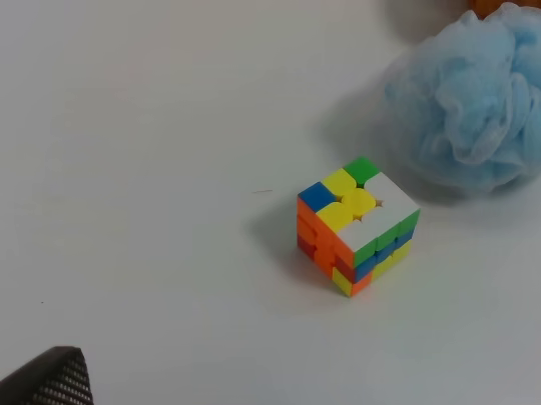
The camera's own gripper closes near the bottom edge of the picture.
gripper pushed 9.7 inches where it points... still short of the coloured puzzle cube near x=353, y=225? no
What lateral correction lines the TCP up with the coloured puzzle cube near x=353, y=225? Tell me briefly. 0.5 inches right, roughly.
